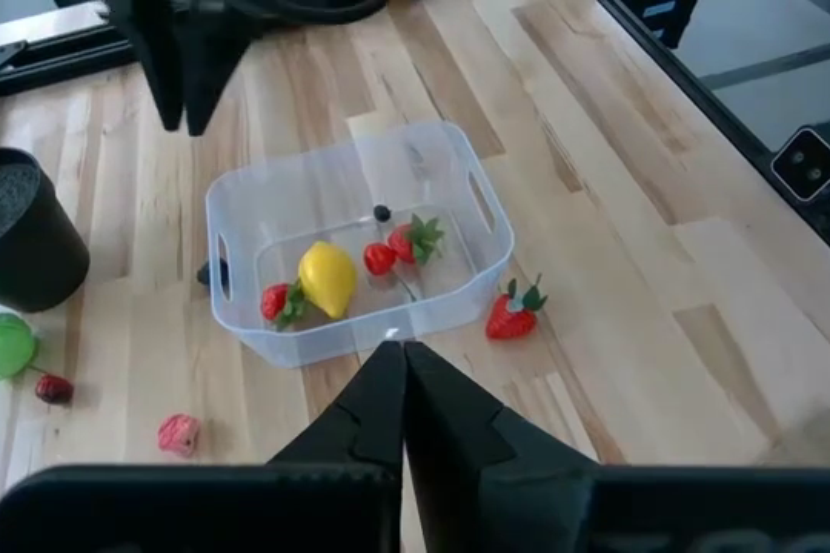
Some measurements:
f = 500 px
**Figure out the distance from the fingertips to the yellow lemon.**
0.254 m.

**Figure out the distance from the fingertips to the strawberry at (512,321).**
0.253 m.

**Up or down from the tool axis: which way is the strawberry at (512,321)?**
Down.

